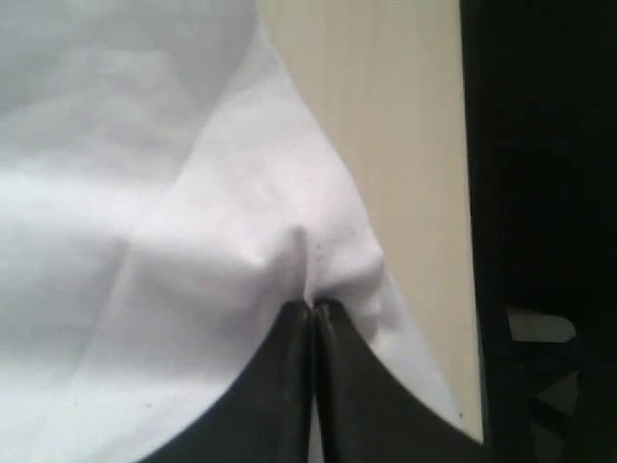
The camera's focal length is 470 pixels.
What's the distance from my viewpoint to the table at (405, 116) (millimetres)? 155
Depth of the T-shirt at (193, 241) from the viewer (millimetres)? 124
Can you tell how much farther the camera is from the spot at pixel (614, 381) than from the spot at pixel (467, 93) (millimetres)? 37
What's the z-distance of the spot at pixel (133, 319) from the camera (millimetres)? 123
